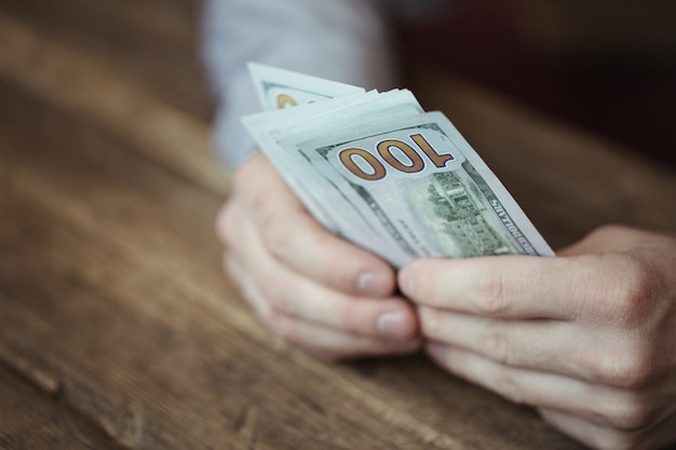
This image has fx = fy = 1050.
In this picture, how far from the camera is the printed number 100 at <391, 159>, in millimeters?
381 mm
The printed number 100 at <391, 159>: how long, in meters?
0.039 m
